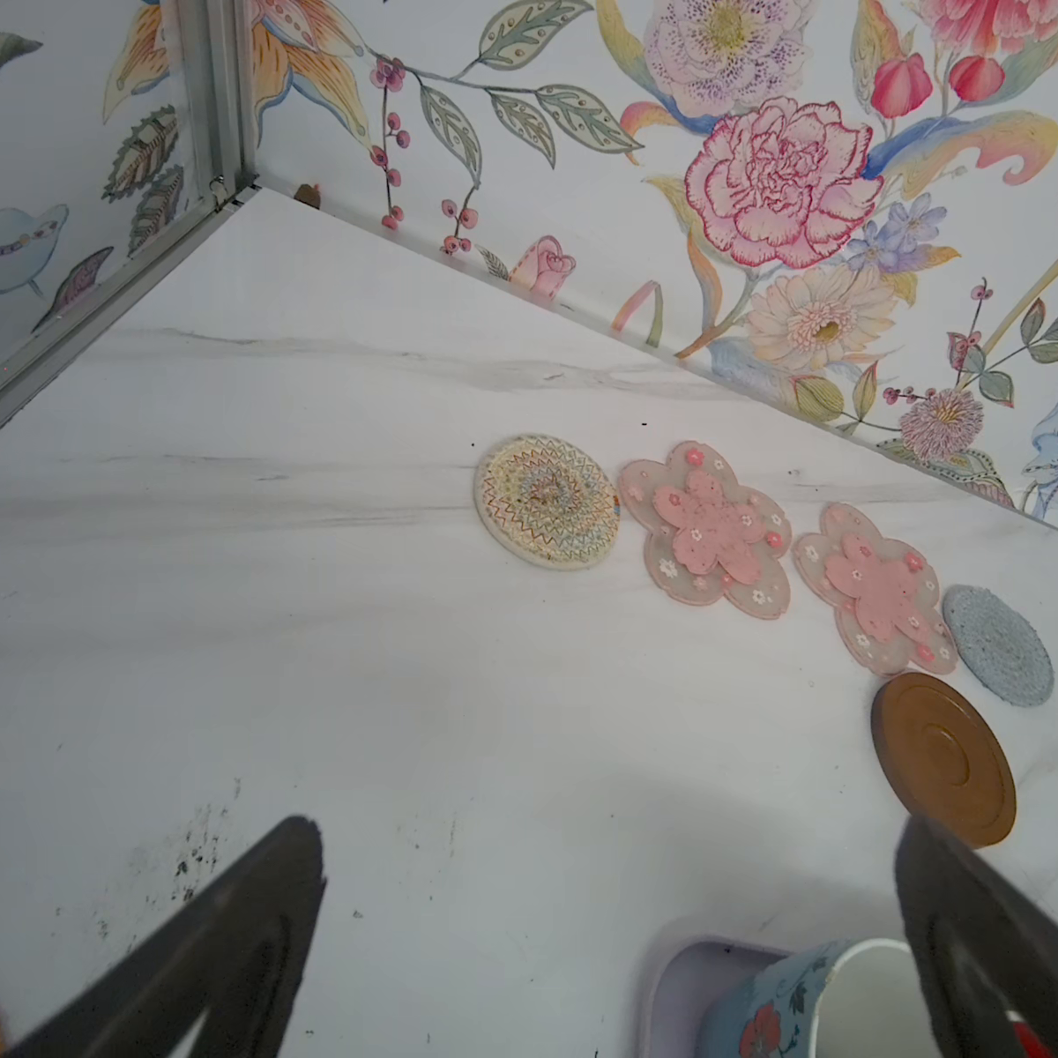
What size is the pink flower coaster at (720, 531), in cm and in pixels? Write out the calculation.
Actual size ≈ 14.2 cm
Edge pixels: (678, 444), (744, 611)
Apparent size = sqrt((744 - 678)^2 + (611 - 444)^2) = 180 px
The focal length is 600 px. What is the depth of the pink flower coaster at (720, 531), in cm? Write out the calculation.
Depth = focal length * actual size / apparent size = 600 * 14.2 / 180 = 47.3 cm
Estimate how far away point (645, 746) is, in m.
0.34
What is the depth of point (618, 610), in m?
0.39
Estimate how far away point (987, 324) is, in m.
0.57
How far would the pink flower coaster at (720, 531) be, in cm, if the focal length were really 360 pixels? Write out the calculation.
Depth = focal length * actual size / apparent size = 360 * 14.2 / 180 = 28.4 cm
